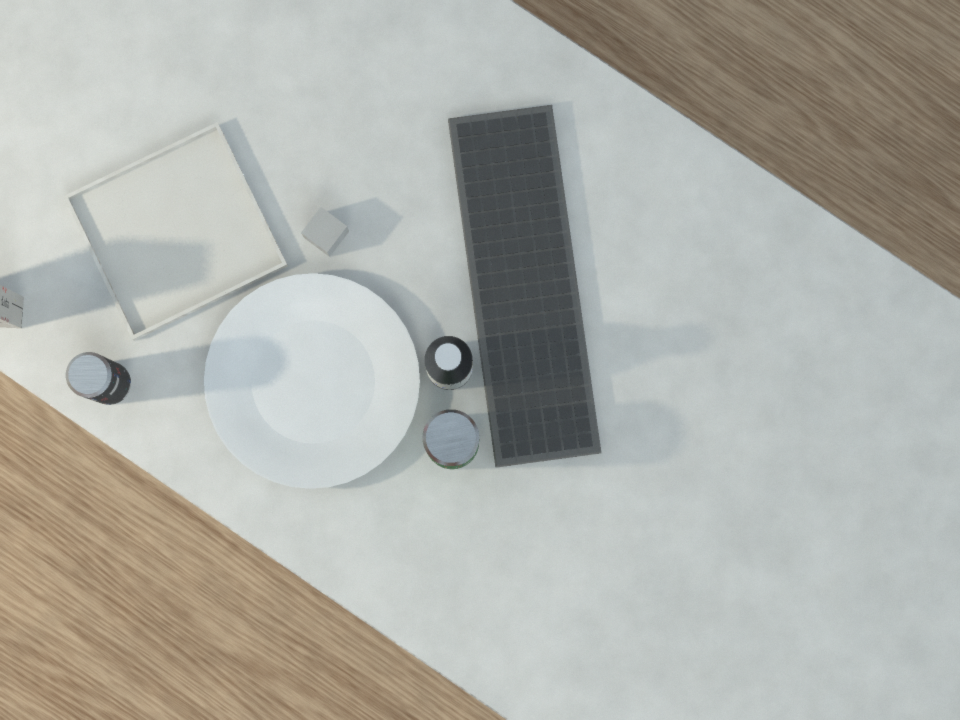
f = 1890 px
Please tell me the depth of pixel <947, 149> as seen from the camera. I need it in cm. Digits only. 306
how far is the tray at pixel <175, 231> from the plate at pixel <311, 381> in real life
I need it in cm. Digits only. 25
How far is the plate at pixel <311, 381> from me, looking through this camera, in cm? Digits only. 230
